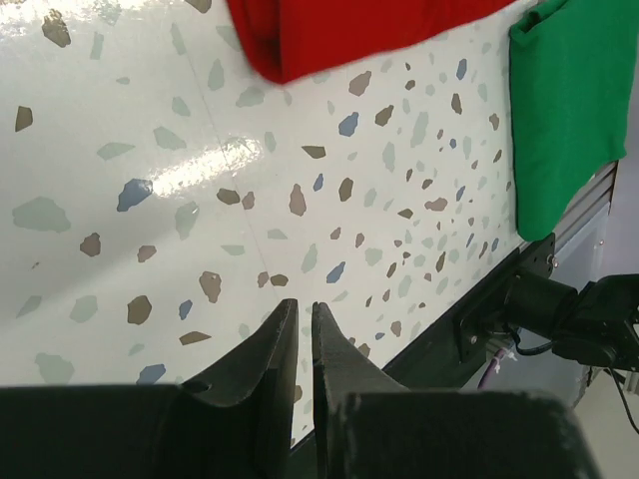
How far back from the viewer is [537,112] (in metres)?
0.347

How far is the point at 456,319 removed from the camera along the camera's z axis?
0.403 meters

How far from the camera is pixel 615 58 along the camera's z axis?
0.396m

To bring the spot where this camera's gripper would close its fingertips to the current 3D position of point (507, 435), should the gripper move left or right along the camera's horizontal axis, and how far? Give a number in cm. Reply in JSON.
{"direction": "right", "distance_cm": 2.3}

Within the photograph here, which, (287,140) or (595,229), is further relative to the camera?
(595,229)

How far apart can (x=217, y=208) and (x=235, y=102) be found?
0.056 metres

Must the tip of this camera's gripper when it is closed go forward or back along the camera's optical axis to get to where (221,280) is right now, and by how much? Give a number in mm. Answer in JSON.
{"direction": "forward", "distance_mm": 76}

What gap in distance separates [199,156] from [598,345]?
0.371m

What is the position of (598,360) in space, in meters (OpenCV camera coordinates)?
(0.251, 0.109, 0.354)

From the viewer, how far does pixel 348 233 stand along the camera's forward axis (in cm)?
27.7

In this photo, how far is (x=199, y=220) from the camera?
20.6 centimetres

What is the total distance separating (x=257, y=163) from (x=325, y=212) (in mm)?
62

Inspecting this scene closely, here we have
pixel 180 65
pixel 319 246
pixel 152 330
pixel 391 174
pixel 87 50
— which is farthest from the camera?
pixel 391 174

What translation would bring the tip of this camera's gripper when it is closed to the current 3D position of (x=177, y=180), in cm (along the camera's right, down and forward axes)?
(-6.6, -5.5, 4.4)

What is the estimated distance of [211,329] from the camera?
23.0cm

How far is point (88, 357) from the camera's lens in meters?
0.190

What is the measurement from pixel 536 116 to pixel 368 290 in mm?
223

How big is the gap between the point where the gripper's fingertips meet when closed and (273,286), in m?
0.105

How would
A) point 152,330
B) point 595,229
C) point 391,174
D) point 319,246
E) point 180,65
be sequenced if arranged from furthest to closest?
point 595,229, point 391,174, point 319,246, point 152,330, point 180,65

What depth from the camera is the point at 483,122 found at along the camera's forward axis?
13.35 inches

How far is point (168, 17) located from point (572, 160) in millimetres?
409

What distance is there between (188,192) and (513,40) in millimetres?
296

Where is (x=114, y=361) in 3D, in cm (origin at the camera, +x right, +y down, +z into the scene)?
(-10.9, 6.1, 19.9)

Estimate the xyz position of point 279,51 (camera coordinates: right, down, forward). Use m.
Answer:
(-0.024, -0.099, 0.200)

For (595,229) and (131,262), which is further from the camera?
(595,229)

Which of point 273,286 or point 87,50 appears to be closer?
point 87,50

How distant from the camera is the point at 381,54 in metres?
0.248
